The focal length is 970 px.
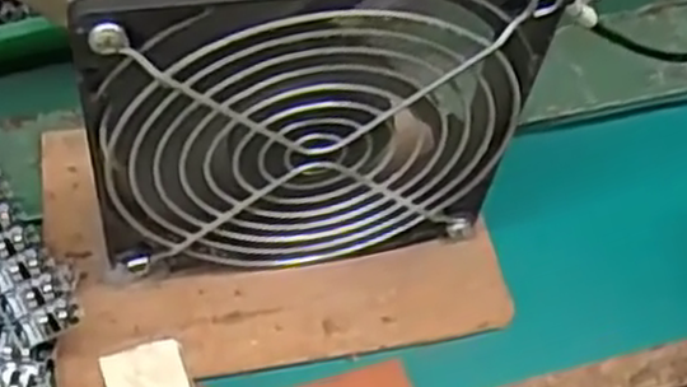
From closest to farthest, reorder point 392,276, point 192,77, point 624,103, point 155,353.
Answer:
point 192,77
point 155,353
point 392,276
point 624,103

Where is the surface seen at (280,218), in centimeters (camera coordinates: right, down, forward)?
(-1.9, 0.7, 29.0)

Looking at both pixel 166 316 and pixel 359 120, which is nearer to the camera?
pixel 359 120

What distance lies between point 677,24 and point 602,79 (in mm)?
50

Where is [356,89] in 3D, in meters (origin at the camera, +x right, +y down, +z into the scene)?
(0.003, -0.027, 0.252)

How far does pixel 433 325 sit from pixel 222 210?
80mm

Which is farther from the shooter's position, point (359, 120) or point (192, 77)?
point (359, 120)

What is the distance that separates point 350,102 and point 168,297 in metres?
0.095

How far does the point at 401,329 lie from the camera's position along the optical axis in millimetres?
309

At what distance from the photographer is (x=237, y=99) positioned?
0.242m

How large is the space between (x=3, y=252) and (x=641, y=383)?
0.613 ft

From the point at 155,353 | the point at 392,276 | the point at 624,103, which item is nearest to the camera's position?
the point at 155,353

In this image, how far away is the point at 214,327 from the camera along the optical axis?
301mm

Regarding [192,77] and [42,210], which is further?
[42,210]

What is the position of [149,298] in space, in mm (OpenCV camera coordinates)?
(-61, 33, 305)

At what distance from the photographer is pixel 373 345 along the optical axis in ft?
1.002

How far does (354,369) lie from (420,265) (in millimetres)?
45

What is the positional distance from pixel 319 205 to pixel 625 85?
0.153 metres

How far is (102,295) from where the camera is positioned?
0.304 metres

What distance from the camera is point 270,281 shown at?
1.024 ft

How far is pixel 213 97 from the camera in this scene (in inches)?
9.36

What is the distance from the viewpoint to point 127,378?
0.821 ft

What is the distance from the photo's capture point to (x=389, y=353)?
0.302 meters
